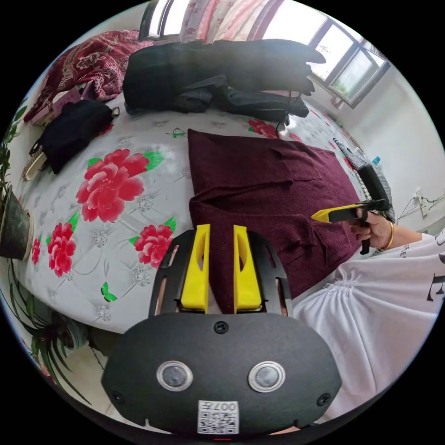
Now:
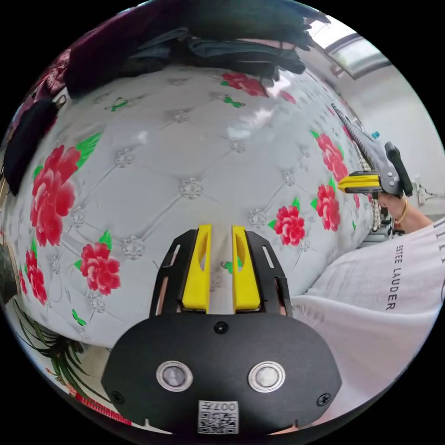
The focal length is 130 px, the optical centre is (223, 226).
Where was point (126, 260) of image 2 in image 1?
hidden
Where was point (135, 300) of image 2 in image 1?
hidden
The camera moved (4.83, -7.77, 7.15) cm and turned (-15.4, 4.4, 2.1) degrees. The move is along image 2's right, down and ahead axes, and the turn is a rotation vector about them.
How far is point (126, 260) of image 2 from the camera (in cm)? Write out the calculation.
Same point in image 1: hidden, so can't triangulate
Estimated depth ≈ 14.2 cm
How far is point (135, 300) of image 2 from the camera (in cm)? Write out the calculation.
Same point in image 1: hidden, so can't triangulate
Estimated depth ≈ 13.9 cm
